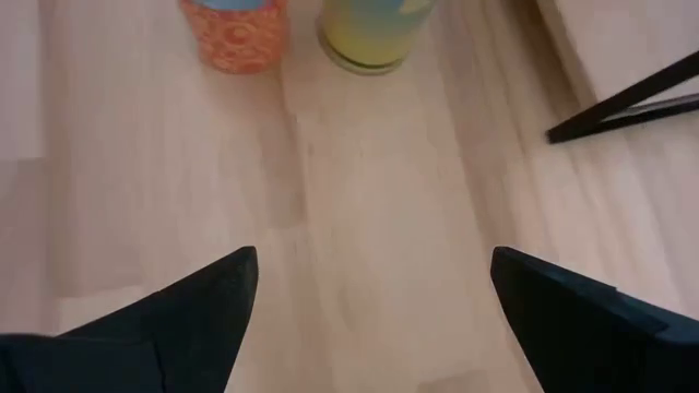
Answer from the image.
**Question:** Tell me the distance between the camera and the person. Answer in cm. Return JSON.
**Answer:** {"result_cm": null}

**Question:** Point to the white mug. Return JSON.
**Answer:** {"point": null}

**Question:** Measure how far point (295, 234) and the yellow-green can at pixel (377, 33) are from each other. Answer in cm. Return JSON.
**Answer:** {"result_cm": 12.7}

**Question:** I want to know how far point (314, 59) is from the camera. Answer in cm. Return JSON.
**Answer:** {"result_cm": 24.0}

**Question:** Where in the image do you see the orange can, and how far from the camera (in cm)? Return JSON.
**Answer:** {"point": [235, 32], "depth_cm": 18.8}

